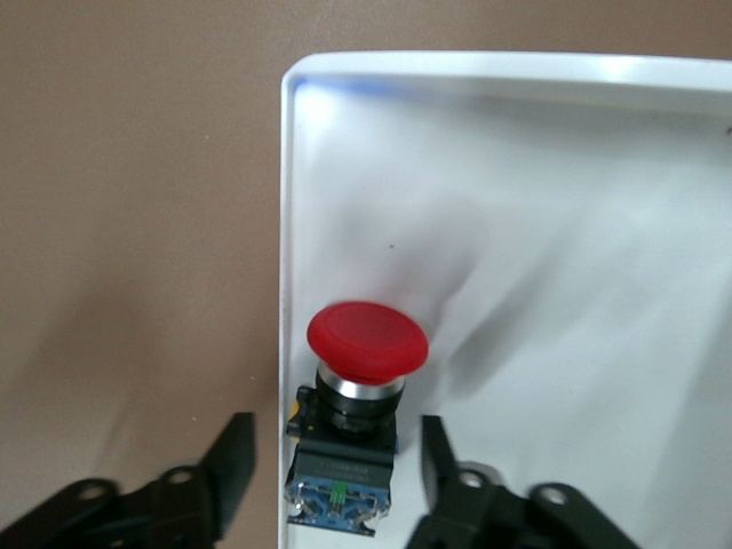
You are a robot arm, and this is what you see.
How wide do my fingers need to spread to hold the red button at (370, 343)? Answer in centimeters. 3.8 cm
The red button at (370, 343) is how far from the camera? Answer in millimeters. 141 mm
